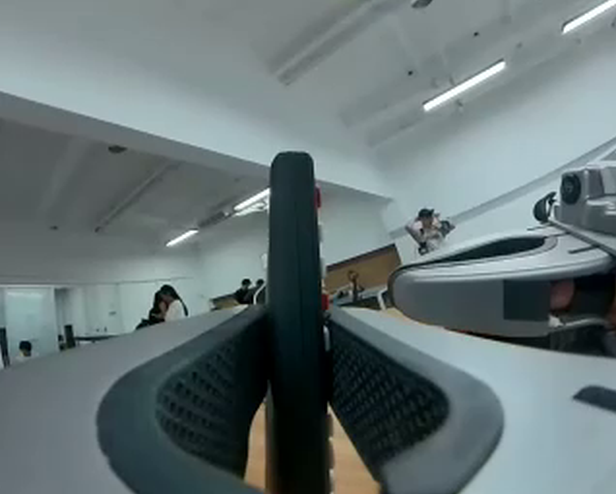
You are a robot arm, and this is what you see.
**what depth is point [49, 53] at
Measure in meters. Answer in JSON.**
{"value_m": 1.083}

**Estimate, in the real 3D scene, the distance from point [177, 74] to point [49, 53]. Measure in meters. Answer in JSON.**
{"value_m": 0.979}

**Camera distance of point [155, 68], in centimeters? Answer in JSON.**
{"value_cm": 173.0}

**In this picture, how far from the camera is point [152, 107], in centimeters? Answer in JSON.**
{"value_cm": 170.6}

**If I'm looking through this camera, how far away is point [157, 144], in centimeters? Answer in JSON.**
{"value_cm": 184.0}

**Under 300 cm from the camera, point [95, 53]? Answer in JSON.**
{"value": true}

